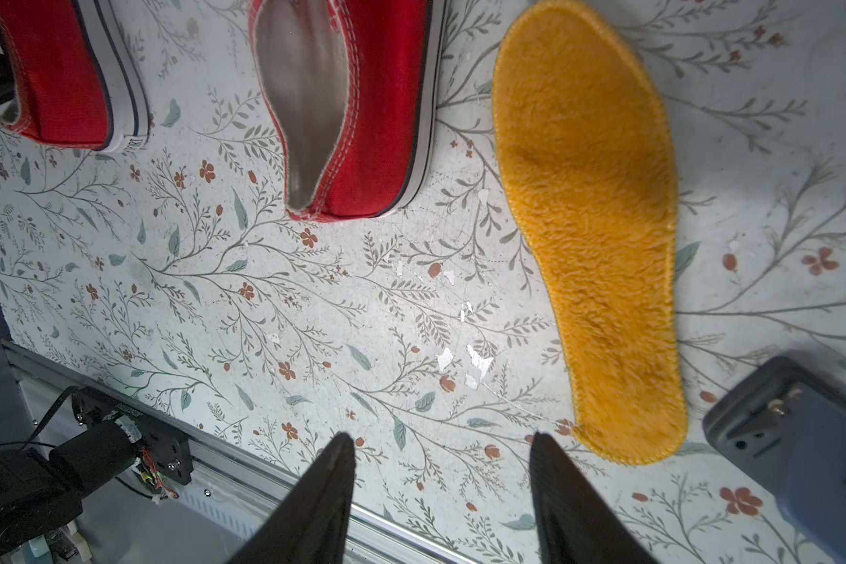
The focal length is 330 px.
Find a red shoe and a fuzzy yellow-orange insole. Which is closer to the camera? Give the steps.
Red shoe: at (344, 40), depth ≈ 13.9 cm
Fuzzy yellow-orange insole: at (584, 151), depth ≈ 16.4 cm
Comparison: 13.9 < 16.4
Closer to the camera: red shoe
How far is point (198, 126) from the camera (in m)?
0.257
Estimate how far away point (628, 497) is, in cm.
21.2
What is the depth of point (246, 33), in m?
0.222
